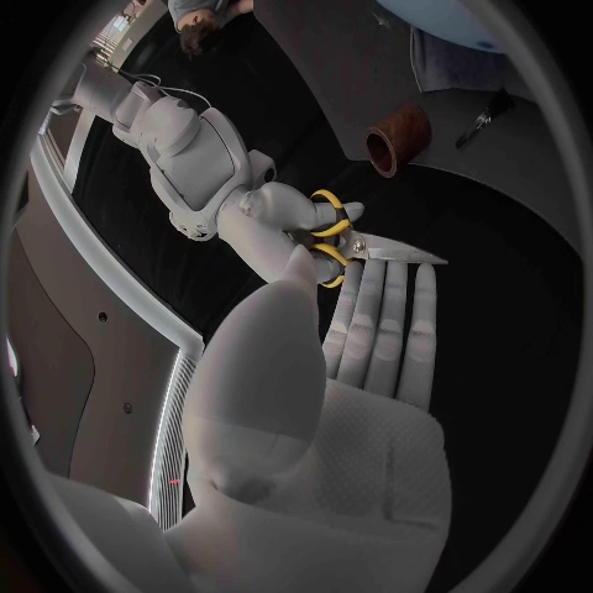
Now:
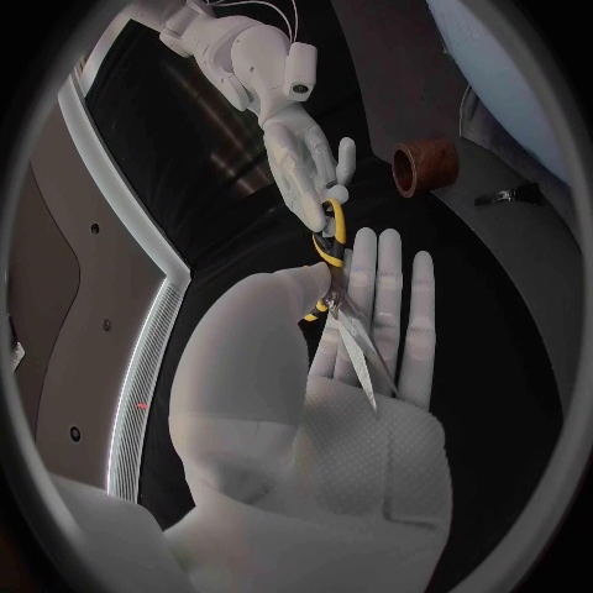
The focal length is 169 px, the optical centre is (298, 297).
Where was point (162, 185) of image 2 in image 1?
[160, 262]
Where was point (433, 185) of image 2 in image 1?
[411, 154]
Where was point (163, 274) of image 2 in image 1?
[177, 347]
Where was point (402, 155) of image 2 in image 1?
[374, 138]
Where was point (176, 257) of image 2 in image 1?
[186, 327]
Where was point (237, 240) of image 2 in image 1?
[242, 294]
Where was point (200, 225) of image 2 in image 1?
[204, 290]
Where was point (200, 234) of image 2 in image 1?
[205, 298]
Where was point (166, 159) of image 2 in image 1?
[159, 236]
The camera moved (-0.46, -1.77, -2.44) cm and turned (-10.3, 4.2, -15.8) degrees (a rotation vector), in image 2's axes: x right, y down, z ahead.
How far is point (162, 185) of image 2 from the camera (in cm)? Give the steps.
Match in image 1: (160, 262)
Lens distortion: too large to triangulate
Estimated depth ≈ 96.4 cm
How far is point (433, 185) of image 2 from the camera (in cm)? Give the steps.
Match in image 1: (411, 154)
Lens distortion: too large to triangulate
Estimated depth ≈ 21.8 cm
